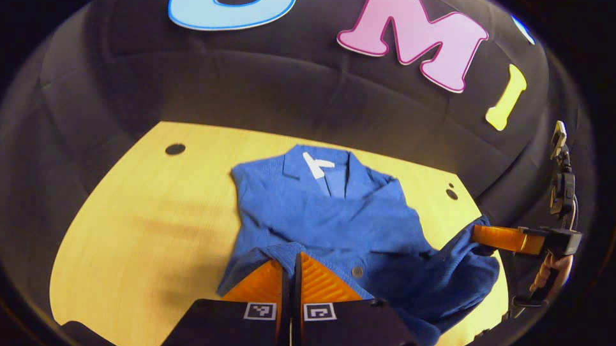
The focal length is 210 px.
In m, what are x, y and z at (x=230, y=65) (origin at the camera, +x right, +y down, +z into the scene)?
(-0.173, -0.293, 0.395)

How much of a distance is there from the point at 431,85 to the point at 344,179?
1.210ft

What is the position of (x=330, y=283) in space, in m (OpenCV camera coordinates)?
(0.014, 0.069, 0.096)

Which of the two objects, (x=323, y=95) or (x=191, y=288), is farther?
(x=323, y=95)

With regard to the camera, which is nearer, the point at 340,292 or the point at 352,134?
the point at 340,292

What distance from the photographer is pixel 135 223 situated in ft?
0.896

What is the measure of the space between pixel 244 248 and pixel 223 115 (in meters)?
0.430

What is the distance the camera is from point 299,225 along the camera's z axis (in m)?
0.335

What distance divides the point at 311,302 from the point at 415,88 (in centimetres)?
55.3

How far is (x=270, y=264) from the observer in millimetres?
120

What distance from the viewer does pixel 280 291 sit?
0.088m

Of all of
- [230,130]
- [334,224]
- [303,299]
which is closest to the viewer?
[303,299]

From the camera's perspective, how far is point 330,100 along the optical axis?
0.499m

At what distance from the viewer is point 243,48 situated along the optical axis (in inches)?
14.19

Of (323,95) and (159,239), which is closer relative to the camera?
(159,239)

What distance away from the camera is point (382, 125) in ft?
1.812

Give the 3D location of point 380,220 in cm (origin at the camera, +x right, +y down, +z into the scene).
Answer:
(15.0, 10.9, 39.1)

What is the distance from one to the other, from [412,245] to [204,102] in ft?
2.105

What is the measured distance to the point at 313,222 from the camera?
352 mm

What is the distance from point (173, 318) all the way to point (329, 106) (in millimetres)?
611

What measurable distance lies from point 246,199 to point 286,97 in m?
0.310

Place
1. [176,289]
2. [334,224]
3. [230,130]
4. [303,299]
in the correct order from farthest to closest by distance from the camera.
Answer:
[230,130] → [334,224] → [176,289] → [303,299]

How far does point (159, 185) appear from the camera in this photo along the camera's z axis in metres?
0.359
